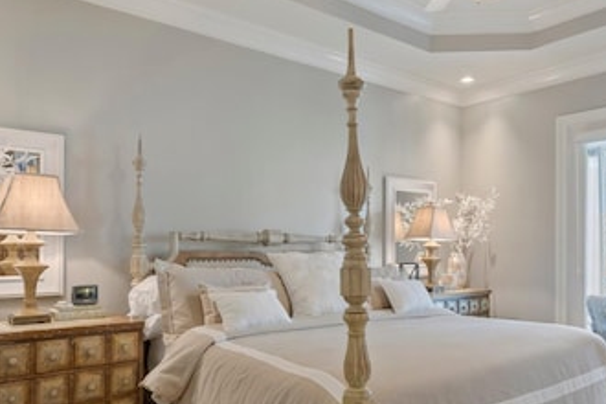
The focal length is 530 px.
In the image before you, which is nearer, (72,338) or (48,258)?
(72,338)

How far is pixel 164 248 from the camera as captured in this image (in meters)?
3.75

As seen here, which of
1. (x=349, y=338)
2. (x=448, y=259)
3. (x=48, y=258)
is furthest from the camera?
(x=448, y=259)

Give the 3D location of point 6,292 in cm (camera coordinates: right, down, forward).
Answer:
(-165, 53, 320)

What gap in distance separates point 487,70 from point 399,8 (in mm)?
1208

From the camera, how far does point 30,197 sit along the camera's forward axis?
9.65 feet

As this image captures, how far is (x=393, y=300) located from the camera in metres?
3.65

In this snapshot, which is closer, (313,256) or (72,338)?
(72,338)

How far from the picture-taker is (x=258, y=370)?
2.17 meters

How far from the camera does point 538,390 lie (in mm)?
2260

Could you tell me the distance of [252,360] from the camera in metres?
2.27

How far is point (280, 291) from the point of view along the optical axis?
347cm

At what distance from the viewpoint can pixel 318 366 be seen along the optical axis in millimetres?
2040

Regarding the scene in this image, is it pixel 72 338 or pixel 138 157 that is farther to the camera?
pixel 138 157

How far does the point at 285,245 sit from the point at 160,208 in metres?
1.01

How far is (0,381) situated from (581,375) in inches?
112

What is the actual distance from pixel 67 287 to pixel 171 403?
113 centimetres

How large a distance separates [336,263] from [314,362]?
5.46 ft

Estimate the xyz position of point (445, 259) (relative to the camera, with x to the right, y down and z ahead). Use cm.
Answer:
(150, 61, 537)

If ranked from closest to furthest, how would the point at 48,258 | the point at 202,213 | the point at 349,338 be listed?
the point at 349,338, the point at 48,258, the point at 202,213

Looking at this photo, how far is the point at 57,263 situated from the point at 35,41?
1.31 m

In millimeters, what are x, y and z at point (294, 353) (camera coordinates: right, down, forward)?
(-28, 669, 2293)

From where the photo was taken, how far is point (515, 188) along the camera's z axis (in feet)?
16.6
